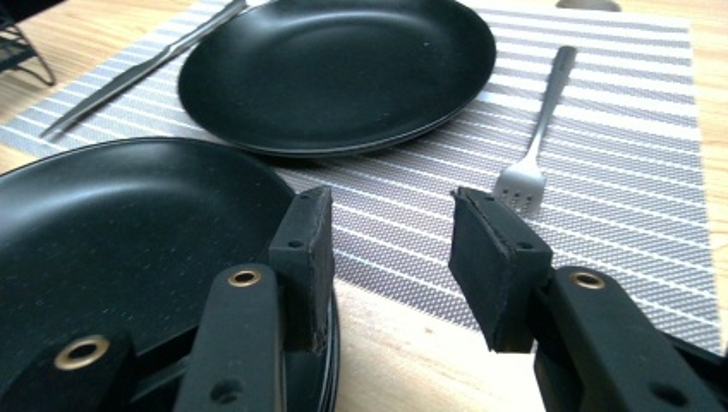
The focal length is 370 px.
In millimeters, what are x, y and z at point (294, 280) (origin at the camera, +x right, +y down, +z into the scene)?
(-14, 15, 74)

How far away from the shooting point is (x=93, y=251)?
0.561 ft

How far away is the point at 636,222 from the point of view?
176 millimetres

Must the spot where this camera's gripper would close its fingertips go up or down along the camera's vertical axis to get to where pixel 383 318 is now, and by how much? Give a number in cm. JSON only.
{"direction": "down", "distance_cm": 4.1}

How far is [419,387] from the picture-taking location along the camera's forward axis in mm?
140

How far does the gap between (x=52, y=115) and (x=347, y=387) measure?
0.305 meters

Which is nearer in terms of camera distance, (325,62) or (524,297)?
(524,297)

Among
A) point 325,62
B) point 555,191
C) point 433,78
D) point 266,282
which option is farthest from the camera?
point 325,62

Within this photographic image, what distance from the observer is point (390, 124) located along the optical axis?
22.0cm

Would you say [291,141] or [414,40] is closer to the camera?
[291,141]

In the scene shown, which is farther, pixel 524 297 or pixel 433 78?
pixel 433 78

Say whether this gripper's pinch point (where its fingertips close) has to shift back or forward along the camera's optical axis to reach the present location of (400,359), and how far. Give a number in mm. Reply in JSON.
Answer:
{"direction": "forward", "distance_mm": 35}

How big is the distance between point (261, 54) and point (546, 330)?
0.290 m

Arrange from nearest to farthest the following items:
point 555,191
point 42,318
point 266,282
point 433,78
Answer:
point 266,282
point 42,318
point 555,191
point 433,78

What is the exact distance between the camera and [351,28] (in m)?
0.307

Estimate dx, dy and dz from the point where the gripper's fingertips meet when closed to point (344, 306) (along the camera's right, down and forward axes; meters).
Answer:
(-0.017, 0.038, 0.051)

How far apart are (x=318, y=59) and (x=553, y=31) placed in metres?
0.187

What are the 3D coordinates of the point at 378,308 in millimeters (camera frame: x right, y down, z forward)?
(7, 44, 161)

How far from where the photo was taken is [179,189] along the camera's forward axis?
187mm

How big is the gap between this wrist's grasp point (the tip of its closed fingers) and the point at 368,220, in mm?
79

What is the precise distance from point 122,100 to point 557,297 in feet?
1.074

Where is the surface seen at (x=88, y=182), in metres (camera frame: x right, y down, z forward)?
(-0.141, -0.012, 0.189)

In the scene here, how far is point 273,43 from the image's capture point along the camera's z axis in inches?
11.87

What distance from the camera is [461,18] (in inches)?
10.68

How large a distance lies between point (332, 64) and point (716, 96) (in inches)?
9.76

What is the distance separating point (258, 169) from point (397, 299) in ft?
0.280

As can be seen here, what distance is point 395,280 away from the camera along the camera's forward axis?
16.9 centimetres
